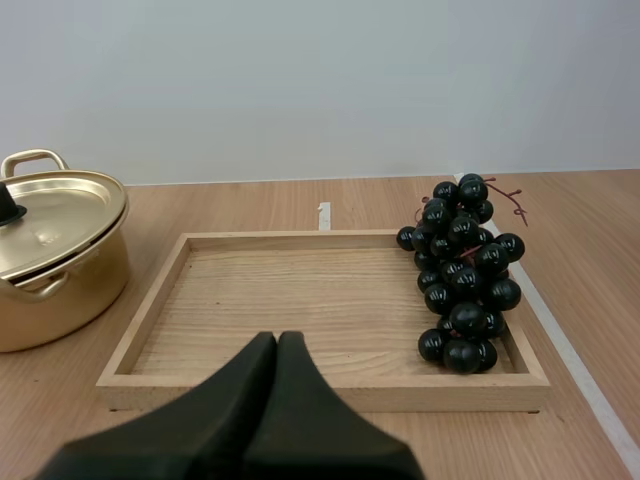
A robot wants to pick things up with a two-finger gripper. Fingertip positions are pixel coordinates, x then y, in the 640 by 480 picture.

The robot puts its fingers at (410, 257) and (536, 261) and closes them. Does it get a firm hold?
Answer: Yes

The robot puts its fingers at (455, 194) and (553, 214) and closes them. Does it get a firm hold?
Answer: No

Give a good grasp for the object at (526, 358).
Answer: [[407, 246], [521, 280]]

